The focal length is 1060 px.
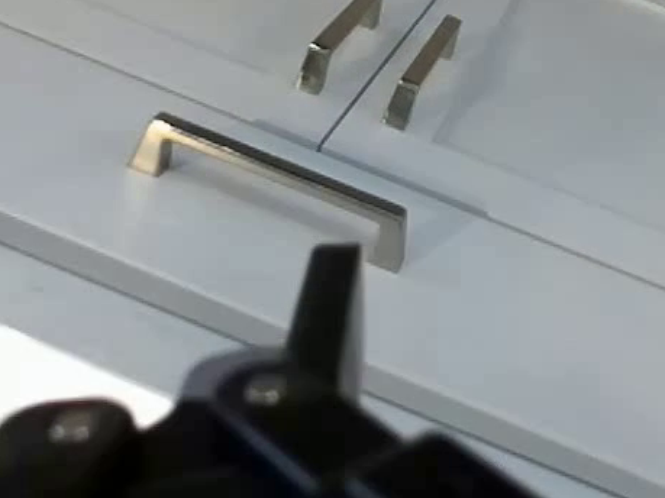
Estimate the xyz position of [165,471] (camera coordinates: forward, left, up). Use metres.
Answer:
(0.115, 0.017, -0.023)

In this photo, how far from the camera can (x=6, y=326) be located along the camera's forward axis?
44.6cm

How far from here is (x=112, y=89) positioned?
608mm

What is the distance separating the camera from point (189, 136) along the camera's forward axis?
1.783 feet

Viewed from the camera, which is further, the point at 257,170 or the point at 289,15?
the point at 289,15

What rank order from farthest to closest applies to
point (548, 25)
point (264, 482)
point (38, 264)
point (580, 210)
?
point (548, 25) → point (580, 210) → point (38, 264) → point (264, 482)

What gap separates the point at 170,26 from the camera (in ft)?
2.320

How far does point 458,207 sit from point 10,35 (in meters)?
0.279

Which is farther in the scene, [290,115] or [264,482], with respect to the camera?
[290,115]

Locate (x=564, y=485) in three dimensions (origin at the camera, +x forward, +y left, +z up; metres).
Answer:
(0.449, -0.098, -0.100)

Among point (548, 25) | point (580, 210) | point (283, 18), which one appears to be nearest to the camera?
point (580, 210)

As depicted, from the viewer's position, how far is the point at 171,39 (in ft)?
2.234

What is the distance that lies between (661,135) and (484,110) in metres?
0.157

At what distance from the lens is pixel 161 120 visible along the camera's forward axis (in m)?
0.544

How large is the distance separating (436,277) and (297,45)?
26.3 centimetres

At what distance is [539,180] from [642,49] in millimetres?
343

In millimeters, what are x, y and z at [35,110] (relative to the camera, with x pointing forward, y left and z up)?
(570, 153, 73)

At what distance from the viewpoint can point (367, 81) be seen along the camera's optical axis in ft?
2.342

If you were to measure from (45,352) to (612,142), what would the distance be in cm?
46.1

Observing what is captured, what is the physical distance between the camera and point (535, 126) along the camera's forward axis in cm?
74.1

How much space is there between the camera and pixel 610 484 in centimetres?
45.1

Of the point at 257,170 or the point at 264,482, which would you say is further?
the point at 257,170

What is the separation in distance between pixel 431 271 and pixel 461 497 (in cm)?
44.9
